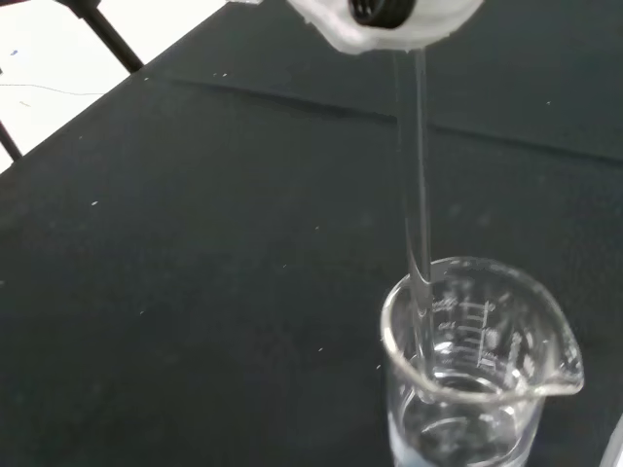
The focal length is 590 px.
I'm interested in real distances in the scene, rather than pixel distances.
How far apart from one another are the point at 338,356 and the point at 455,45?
37.1cm

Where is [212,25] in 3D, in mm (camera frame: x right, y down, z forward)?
(-114, -234, 671)

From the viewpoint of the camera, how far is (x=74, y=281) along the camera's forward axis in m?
0.404

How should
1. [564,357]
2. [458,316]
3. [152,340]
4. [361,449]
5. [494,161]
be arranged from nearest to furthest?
1. [564,357]
2. [458,316]
3. [361,449]
4. [152,340]
5. [494,161]

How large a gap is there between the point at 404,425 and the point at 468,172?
0.241 metres

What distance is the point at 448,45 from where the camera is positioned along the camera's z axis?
1.907ft

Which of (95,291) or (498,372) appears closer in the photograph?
(498,372)

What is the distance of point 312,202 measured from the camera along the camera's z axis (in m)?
0.436

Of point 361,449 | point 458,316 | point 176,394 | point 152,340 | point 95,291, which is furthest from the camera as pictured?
point 95,291

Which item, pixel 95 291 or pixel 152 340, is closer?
pixel 152 340

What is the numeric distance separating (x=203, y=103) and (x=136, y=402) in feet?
1.010

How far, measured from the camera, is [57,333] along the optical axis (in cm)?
37.3

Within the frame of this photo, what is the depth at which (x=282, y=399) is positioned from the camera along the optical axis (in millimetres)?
323

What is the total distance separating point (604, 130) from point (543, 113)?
0.048m

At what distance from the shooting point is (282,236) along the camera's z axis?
413 mm

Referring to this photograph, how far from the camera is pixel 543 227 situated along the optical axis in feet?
1.290

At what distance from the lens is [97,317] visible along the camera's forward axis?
37.9cm

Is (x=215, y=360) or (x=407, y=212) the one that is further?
(x=407, y=212)

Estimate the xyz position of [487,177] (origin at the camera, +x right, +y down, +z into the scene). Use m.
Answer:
(0.126, -0.042, 0.435)

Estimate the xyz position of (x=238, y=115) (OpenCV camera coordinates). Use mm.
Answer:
(-68, -107, 532)

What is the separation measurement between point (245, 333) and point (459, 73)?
32.6cm

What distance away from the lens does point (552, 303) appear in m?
0.228

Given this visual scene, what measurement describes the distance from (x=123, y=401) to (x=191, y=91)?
0.331 metres
